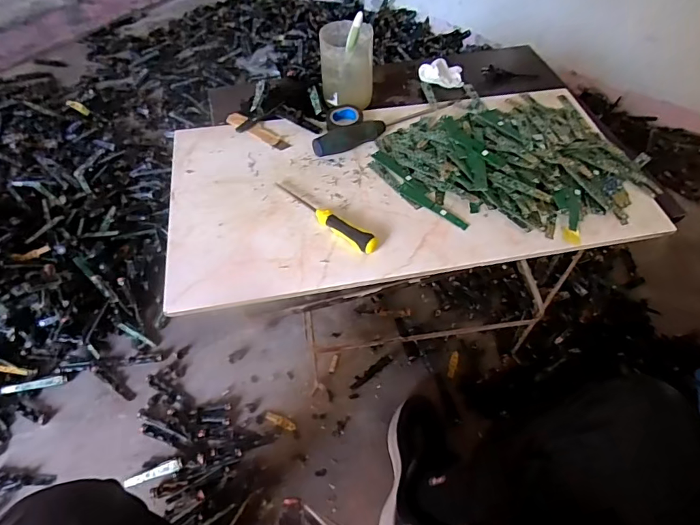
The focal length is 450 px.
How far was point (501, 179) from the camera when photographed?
53.7 centimetres

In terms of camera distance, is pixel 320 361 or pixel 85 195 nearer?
pixel 320 361

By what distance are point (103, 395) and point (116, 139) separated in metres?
0.678

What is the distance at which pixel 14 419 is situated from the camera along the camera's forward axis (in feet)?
2.666

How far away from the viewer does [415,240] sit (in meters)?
0.514

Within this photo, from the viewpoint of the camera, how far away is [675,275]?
0.915 meters

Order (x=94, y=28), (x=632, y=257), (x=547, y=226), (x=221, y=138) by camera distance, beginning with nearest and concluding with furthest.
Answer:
(x=547, y=226) → (x=221, y=138) → (x=632, y=257) → (x=94, y=28)

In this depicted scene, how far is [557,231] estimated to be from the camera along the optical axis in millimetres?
522

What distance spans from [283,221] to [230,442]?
46.9 centimetres

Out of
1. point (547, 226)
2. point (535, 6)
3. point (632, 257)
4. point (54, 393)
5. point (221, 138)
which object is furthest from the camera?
point (535, 6)

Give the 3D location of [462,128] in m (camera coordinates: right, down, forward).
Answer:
(0.152, -0.181, 0.603)

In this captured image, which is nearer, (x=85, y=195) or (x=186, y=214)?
(x=186, y=214)

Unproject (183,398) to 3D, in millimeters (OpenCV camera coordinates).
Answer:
(-306, 250, 846)

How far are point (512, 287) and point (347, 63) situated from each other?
0.572m

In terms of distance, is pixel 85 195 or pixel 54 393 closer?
pixel 54 393

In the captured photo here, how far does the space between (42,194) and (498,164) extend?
40.33 inches

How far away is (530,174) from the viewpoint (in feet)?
1.760

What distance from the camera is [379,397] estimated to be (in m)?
0.849

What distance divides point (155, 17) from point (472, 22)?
3.325 feet

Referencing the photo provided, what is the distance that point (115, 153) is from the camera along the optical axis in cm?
115.6

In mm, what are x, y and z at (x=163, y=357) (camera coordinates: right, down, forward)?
(-358, 184, 889)

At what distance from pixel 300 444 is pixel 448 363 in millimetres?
318

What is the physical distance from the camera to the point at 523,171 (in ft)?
1.769
